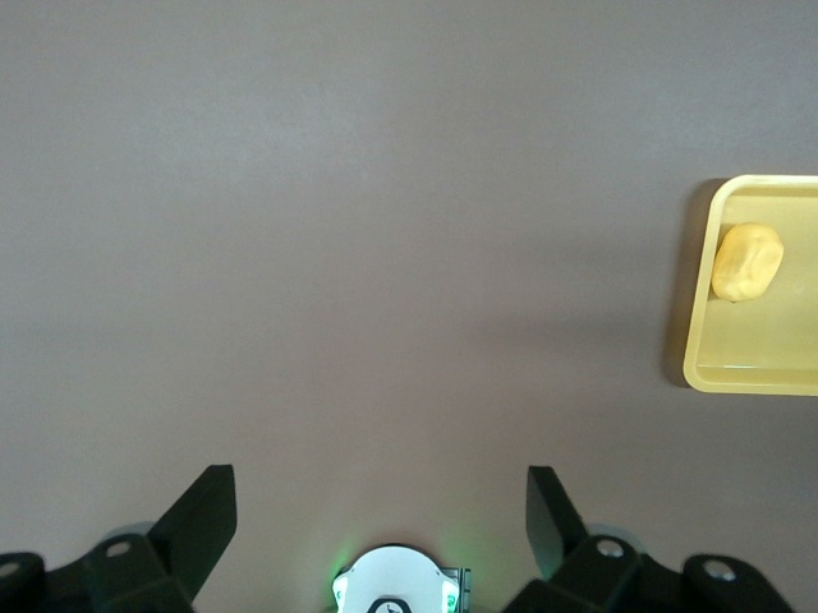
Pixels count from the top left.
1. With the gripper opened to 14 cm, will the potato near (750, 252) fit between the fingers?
Yes.
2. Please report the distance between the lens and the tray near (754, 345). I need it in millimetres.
598 mm.
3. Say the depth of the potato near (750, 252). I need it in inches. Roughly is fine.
21 in.
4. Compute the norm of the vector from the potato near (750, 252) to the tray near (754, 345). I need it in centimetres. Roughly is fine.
13 cm.
